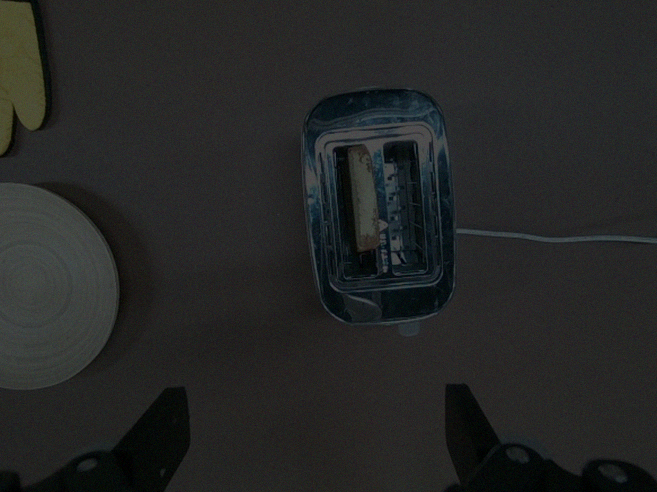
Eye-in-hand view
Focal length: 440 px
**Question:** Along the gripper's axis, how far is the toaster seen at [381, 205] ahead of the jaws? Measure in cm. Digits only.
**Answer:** 30.2

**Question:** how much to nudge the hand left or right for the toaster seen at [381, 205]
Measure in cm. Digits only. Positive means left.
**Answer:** -5.0

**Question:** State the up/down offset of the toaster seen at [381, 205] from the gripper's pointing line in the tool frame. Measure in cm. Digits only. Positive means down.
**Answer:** -5.6

